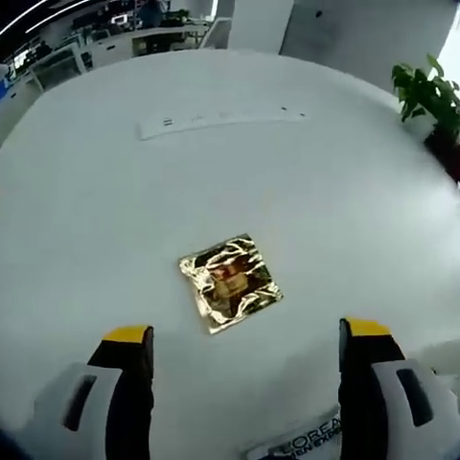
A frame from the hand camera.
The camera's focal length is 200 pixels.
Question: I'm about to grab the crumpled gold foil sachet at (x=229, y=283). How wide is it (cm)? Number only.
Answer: 6.4

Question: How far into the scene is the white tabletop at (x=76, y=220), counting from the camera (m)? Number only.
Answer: 0.159

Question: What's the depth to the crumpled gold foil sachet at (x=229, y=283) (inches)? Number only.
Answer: 6.2

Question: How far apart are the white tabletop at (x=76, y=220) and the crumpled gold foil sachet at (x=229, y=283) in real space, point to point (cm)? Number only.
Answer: 17.2

